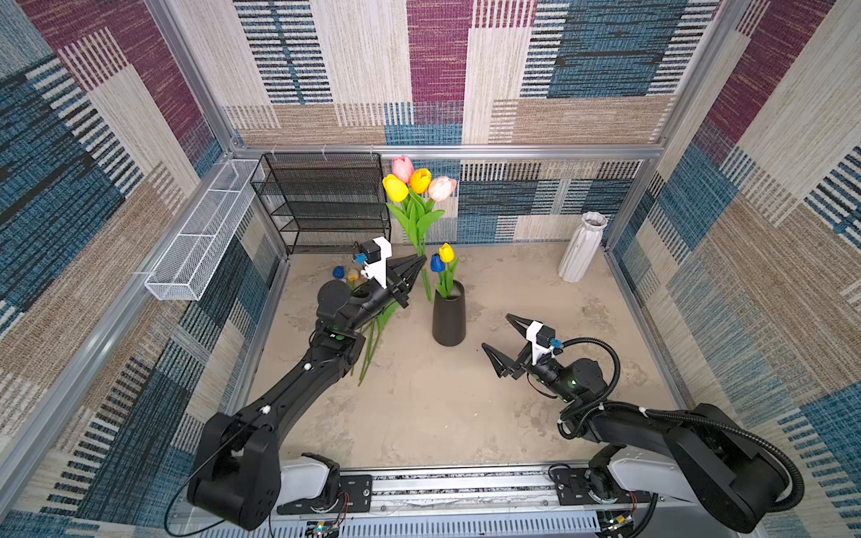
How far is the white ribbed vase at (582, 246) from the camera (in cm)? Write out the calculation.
Edges: (568, 281), (595, 212)
Physical size ≈ 23.6 cm
Size in the image = √((595 − 568)² + (281 − 212)²) = 74 px
Focal length ≈ 340 px
Depth = focal length × physical size / size in the image = 340 × 23.6 / 74 = 108.4 cm
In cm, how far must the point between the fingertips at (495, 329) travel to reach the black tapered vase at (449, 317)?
18.2
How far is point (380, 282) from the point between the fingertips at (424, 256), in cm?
11.1
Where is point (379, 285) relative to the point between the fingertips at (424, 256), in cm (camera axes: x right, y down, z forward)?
-8.4, 5.9, -4.5
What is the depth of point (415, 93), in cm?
86.0
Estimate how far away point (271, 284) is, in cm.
118.4
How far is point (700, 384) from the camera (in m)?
0.869
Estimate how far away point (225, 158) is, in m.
0.919
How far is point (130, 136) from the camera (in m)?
0.641
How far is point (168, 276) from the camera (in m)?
0.685
